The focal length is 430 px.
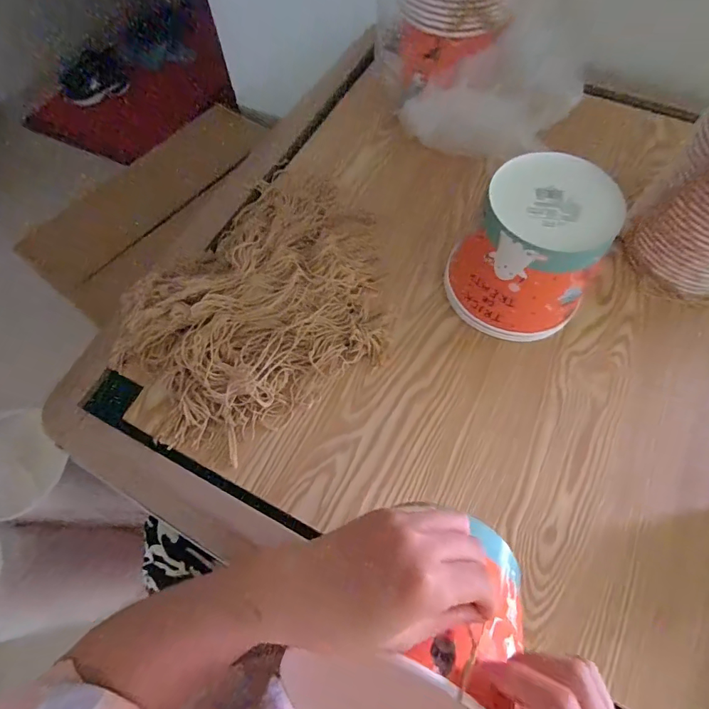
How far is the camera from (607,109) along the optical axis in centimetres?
66.8

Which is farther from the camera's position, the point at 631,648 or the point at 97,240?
the point at 97,240

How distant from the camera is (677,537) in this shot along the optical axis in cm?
43.1

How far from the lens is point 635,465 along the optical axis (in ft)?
1.501

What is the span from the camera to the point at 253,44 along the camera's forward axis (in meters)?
0.652

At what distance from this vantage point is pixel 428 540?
222mm

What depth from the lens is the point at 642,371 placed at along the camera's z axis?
50.9cm

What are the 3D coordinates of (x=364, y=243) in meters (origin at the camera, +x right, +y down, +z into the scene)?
(0.014, -0.147, 0.563)

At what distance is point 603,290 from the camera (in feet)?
1.786

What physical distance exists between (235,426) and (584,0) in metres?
0.740

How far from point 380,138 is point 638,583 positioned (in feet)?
2.153

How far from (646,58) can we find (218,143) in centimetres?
66.8

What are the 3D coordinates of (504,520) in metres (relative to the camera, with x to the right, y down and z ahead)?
(0.153, 0.168, 0.433)

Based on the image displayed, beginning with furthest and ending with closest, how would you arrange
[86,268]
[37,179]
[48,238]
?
1. [86,268]
2. [48,238]
3. [37,179]

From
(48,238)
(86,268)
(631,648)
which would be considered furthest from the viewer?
(86,268)

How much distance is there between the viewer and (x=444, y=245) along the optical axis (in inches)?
23.34

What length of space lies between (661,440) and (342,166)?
0.550 meters

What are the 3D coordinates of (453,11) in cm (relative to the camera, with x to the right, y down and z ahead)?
(12.4, -42.8, 53.0)

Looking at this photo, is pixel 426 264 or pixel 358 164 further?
pixel 358 164

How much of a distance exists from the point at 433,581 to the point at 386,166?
0.593m

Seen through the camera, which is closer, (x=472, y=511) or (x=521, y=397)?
(x=472, y=511)

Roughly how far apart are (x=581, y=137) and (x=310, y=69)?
1.532 feet

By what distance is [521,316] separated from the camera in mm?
480
